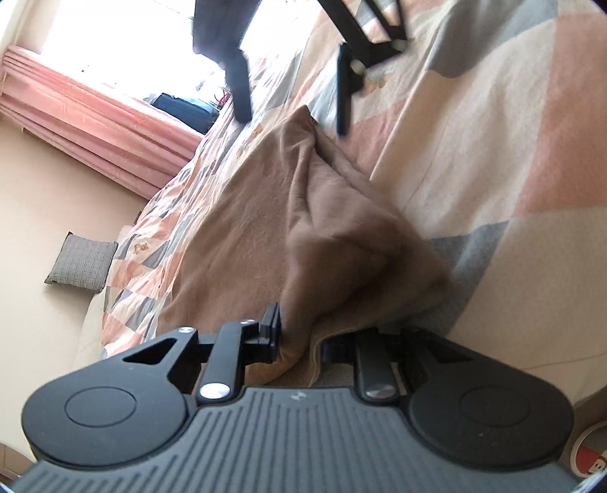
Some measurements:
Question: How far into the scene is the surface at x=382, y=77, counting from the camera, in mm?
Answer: About 196 mm

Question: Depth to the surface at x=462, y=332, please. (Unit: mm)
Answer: About 88 mm

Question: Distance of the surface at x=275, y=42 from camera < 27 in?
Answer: No

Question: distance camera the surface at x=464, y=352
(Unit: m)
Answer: About 0.07 m

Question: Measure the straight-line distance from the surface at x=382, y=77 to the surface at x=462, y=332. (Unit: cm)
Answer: About 20 cm

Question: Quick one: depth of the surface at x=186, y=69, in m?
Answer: About 2.11 m

